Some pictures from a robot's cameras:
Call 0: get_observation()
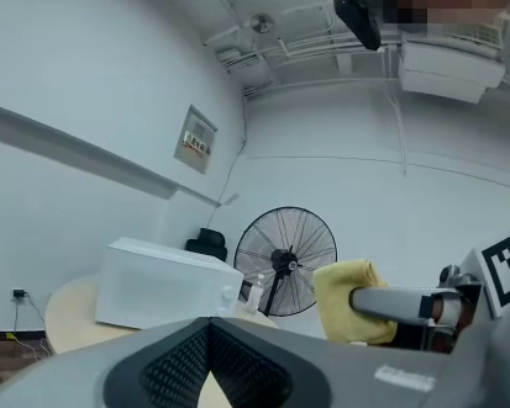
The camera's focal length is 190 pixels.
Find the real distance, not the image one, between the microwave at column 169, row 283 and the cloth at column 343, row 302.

0.48 m or so.

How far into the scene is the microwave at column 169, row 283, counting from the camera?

Roughly 0.48 m from the viewpoint.

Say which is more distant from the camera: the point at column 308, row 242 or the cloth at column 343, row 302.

The point at column 308, row 242 is the farther one.

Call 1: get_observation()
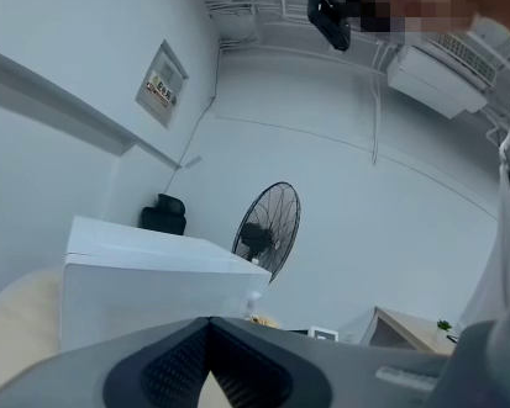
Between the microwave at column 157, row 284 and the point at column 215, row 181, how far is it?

I'd say 1.61 m.

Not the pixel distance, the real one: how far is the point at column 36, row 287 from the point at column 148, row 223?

They're about 1.08 m apart.

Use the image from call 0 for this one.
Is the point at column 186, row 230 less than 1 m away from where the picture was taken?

nope

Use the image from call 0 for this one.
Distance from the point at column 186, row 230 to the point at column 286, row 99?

It comes to 1.99 m.

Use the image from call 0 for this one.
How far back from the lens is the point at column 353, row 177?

Close to 1.76 m.

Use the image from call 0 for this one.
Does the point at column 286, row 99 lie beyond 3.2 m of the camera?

nope

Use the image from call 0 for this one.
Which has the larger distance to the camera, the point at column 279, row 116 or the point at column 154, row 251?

It would be the point at column 279, row 116.

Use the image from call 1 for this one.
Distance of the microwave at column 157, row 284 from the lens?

Around 0.23 m.

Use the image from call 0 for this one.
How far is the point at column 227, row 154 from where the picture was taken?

Approximately 2.16 m.

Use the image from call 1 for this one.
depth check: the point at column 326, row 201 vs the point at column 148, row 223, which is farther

The point at column 326, row 201.

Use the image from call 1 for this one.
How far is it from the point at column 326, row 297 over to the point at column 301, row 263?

Looks like 0.40 m.

